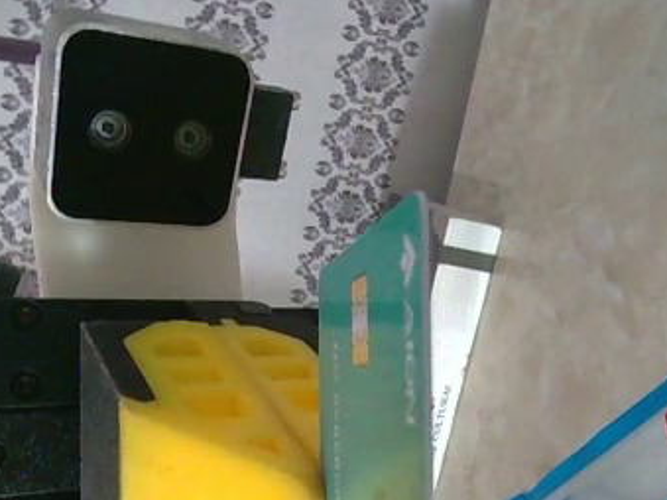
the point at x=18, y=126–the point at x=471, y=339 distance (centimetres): 40.4
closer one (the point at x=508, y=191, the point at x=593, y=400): point at x=593, y=400
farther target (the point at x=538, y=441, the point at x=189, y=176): point at x=538, y=441
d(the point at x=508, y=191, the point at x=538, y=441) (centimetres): 18.6
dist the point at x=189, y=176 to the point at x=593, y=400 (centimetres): 27.2
